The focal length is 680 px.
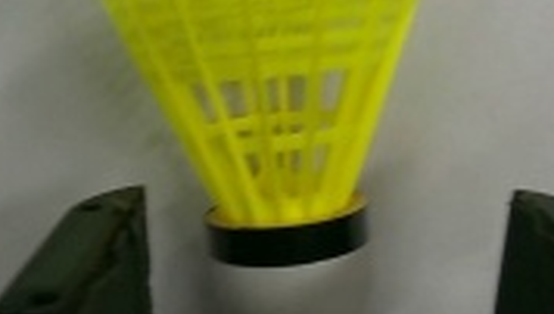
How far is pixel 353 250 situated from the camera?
102mm

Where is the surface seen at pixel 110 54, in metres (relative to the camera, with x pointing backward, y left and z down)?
(-0.125, 0.030, -0.019)

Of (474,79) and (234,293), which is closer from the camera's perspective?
(234,293)

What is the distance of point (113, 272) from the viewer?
77 mm

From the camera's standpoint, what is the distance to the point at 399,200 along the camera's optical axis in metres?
0.128

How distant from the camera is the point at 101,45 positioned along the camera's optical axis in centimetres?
12.5

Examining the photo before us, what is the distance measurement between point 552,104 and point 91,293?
9.9cm

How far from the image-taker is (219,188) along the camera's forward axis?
10.1cm

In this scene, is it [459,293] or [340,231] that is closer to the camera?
[340,231]

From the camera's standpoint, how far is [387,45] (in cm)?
9.4

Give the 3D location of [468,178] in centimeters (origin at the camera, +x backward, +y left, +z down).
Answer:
(-13.0, -3.7, 0.4)

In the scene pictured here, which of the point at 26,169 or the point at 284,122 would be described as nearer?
the point at 284,122

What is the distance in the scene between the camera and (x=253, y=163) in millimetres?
101

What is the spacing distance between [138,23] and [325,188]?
0.035 meters

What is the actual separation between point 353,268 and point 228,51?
38mm

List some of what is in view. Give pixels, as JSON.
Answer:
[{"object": "black band", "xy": [291, 240]}]

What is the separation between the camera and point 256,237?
99 millimetres
